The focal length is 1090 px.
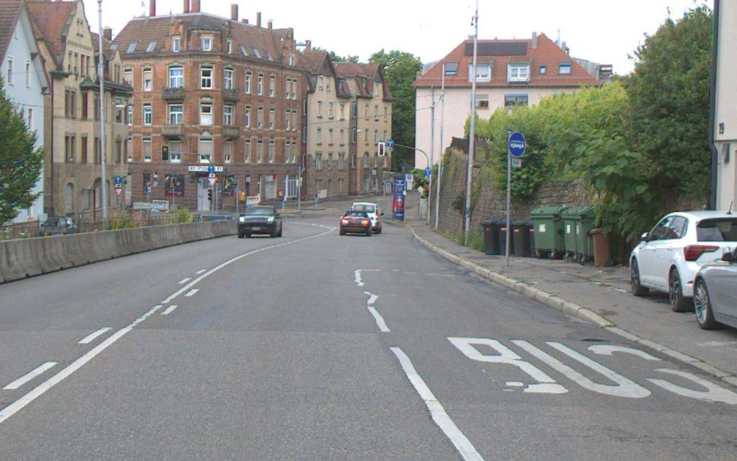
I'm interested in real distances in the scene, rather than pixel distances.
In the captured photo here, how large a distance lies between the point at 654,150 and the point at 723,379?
13.9 m

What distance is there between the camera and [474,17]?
143ft

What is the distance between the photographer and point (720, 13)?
21.1m

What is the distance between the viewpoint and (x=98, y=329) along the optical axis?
13242mm

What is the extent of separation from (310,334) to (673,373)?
4143mm

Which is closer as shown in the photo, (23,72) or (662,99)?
(662,99)

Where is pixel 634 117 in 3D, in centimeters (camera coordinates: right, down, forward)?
(598, -244, 2483)

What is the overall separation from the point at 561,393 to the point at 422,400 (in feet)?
4.18

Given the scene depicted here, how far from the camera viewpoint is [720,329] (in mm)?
14015

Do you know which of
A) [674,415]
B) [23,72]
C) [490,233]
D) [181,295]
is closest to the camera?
[674,415]

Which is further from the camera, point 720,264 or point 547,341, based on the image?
point 720,264

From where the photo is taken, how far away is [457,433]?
284 inches

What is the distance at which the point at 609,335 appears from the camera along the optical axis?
1416 cm

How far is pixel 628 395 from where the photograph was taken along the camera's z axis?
918 centimetres

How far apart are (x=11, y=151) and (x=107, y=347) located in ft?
84.0

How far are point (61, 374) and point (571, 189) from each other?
82.5ft

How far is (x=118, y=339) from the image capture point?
1220 cm

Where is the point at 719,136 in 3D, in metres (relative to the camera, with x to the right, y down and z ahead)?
(6.80, -1.75, 21.50)

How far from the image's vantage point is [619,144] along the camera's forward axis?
25.0m

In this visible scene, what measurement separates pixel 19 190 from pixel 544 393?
30.0m

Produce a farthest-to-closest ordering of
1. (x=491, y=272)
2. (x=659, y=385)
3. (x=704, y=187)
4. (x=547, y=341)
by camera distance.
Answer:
(x=491, y=272), (x=704, y=187), (x=547, y=341), (x=659, y=385)

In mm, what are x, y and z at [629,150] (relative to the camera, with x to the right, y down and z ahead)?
(5536, -1633, 23479)

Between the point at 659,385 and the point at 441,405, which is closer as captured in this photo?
the point at 441,405
